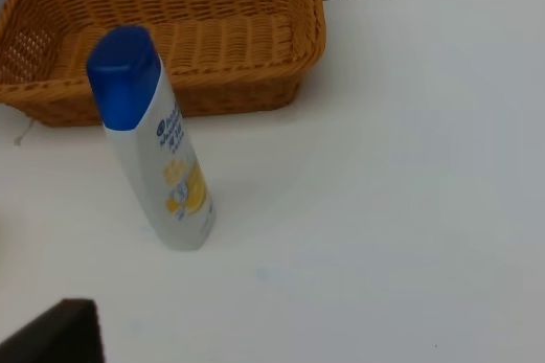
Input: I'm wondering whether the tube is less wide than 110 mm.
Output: yes
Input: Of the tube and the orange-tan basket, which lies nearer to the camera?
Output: tube
